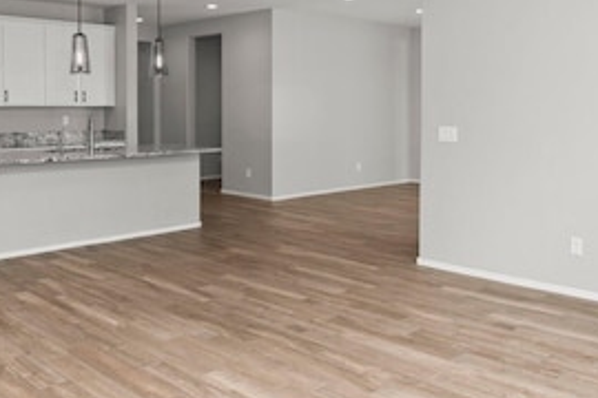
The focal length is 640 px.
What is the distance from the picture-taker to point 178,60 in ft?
33.6

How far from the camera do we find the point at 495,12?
15.5 feet

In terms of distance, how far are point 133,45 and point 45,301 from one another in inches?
187

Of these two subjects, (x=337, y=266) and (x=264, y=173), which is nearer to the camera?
(x=337, y=266)

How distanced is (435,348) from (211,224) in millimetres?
4079

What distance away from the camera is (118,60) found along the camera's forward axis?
8340 millimetres

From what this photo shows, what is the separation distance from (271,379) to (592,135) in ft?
9.10

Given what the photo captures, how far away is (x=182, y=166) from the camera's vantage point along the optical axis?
692 centimetres

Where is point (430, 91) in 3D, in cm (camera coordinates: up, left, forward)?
(91, -109, 522)

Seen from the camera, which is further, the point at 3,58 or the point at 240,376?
the point at 3,58

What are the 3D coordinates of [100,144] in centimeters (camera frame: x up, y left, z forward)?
(70, 247, 789)

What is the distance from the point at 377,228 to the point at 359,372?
379 cm

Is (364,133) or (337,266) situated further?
(364,133)

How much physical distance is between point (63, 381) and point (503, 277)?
323 cm

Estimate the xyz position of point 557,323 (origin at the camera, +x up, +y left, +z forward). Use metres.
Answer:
(-0.75, -1.59, 4.08)

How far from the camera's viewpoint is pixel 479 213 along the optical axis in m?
5.05

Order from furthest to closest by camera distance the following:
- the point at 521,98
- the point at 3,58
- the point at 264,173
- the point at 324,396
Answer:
the point at 264,173 → the point at 3,58 → the point at 521,98 → the point at 324,396

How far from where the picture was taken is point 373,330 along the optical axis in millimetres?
3943

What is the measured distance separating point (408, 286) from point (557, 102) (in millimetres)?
1717

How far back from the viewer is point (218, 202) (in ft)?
29.2

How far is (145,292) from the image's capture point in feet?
15.4

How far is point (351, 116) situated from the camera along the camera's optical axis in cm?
987

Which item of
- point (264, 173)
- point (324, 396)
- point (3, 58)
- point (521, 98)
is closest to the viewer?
point (324, 396)
